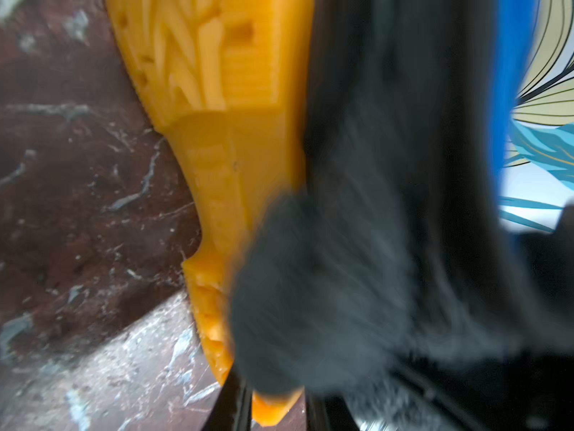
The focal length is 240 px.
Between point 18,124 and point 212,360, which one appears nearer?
point 18,124

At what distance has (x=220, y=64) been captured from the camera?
61mm

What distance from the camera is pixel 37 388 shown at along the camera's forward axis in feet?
0.290

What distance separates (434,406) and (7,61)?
0.174 metres

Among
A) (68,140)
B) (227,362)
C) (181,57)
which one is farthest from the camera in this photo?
(227,362)

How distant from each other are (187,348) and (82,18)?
142 millimetres

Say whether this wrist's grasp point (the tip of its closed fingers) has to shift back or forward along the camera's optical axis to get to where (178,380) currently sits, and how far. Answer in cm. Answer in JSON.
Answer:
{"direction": "forward", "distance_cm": 2.8}

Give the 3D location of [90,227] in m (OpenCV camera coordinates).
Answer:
(-0.079, 0.005, 0.094)

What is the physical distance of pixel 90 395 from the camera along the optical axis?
99mm

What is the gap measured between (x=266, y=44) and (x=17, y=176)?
0.095 m

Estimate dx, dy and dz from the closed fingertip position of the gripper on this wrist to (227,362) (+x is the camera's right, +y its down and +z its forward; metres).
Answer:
(-0.023, 0.012, 0.012)

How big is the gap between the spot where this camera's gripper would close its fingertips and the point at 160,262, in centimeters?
6.6

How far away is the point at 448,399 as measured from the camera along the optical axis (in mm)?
75

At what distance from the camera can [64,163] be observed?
87mm

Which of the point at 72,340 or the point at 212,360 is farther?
the point at 212,360

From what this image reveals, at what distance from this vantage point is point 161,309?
0.114 meters

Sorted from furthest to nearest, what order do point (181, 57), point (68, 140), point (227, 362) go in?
1. point (227, 362)
2. point (68, 140)
3. point (181, 57)

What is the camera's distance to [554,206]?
438 millimetres

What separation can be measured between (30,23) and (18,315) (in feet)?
0.314

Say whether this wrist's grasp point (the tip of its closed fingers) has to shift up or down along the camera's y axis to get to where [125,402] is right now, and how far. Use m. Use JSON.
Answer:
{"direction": "down", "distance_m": 0.031}

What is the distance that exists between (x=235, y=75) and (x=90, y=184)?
0.248 feet

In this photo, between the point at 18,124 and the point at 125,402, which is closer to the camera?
the point at 18,124

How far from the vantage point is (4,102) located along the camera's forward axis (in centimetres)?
7.6

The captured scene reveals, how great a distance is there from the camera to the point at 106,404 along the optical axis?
4.08 inches

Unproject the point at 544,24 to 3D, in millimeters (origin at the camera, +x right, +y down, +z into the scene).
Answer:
(362, -251, 352)

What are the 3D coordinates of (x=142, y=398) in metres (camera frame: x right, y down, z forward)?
(-0.070, 0.082, 0.113)
